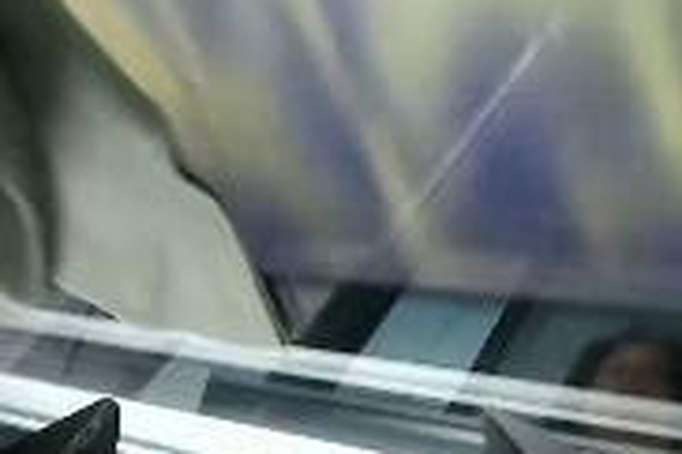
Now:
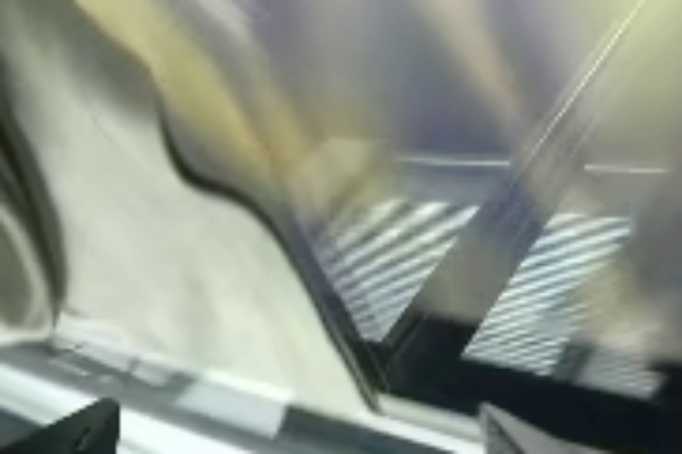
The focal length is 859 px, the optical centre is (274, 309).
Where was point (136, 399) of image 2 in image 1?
[92, 378]
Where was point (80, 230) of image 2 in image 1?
[81, 221]
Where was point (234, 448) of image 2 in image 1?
[174, 410]
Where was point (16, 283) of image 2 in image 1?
[26, 262]
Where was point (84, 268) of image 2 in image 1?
[77, 253]
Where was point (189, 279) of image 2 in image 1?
[161, 256]
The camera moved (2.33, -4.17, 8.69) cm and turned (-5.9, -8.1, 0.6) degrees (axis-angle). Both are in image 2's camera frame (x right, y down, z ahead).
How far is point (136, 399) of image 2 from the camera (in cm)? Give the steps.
Same point in image 1: (92, 378)
Lens distortion: small
Corrected for the turn = (92, 378) rotated by (5.9, 8.1, -0.6) degrees = (217, 290)
Shift in y = 290 - 399 = -109 px
Pixels from centre = 290 - 309 = -19 px
Depth = (focal length * move down - pixels from centre * move ahead) / shift = (859 * (-4.17) - (-19) * 8.69) / (-109) = (-3582.03 - (-165.11)) / (-109) = -3416.92 / (-109) = 31.3 cm
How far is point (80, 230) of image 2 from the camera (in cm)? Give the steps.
Same point in image 1: (81, 221)
Lens distortion: small
Corrected for the turn = (81, 221) rotated by (5.9, 8.1, -0.6) degrees = (202, 134)
Shift in x = 202 - 80 = 122 px
Pixels from centre = 202 - 274 = -72 px
Depth = (focal length * move right - pixels from centre * move ahead) / shift = (859 * 2.33 - (-72) * 8.69) / 122 = (2001.47 - (-625.68)) / 122 = 2627.15 / 122 = 21.5 cm
